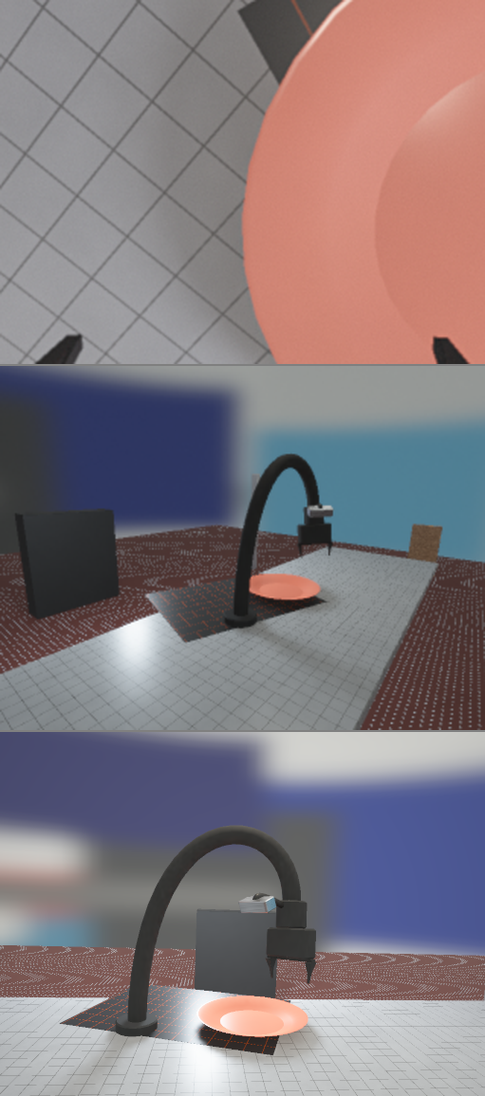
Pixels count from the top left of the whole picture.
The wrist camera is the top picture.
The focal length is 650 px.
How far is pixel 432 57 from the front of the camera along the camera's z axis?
253mm

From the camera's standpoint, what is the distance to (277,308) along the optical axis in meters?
0.279

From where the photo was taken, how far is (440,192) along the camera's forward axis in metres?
0.271

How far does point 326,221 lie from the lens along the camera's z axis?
0.906 feet

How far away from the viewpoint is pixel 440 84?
258 millimetres

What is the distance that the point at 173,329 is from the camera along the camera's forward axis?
1.034ft

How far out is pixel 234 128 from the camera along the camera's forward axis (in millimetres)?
284

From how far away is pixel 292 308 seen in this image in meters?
0.280

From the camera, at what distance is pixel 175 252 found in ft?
0.998

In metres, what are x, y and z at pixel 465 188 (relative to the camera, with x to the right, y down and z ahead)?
(0.094, 0.003, 0.269)

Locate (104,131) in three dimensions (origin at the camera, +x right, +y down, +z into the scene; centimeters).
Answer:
(-6.0, -2.2, 29.5)
